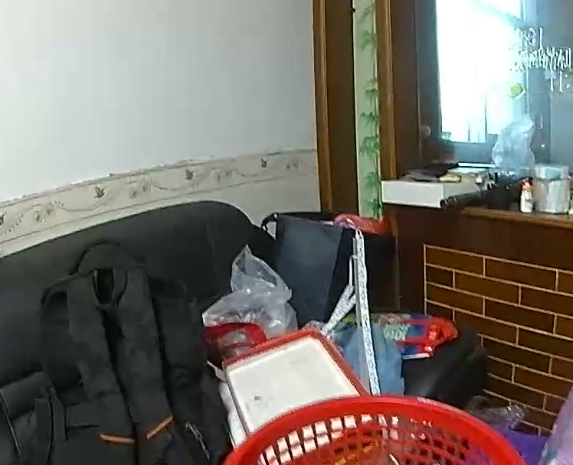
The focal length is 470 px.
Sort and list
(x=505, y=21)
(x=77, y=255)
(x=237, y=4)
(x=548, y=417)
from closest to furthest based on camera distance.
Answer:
1. (x=77, y=255)
2. (x=548, y=417)
3. (x=505, y=21)
4. (x=237, y=4)

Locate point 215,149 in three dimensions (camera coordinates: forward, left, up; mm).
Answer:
(1495, 232, 270)

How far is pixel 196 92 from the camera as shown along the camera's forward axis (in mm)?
1433

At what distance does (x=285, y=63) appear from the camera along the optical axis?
1651 millimetres

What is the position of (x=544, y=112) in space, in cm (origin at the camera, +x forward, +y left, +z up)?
(107.1, -64.0, 34.6)

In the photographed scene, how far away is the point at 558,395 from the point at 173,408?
860 mm

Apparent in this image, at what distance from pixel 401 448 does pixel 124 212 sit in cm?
112.0

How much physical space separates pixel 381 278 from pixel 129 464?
0.83m

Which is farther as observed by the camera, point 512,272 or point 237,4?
point 237,4

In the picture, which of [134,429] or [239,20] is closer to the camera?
[134,429]

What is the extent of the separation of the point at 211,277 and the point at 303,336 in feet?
1.12

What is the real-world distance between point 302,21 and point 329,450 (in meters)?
1.66

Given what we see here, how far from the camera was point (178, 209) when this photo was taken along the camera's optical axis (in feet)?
4.22

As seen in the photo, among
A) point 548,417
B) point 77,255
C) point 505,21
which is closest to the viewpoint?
point 77,255

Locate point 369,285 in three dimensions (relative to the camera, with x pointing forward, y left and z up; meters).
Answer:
(1.238, -0.222, -0.142)

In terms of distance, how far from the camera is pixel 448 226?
114.4 centimetres

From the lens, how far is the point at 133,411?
72.2cm

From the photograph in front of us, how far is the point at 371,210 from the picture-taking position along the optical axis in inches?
60.23

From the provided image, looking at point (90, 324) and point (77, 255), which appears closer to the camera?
point (90, 324)

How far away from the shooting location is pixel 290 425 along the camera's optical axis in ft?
1.10

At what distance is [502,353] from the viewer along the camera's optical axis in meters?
1.04

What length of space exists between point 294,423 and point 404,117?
1102 millimetres

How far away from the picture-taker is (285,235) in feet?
3.96
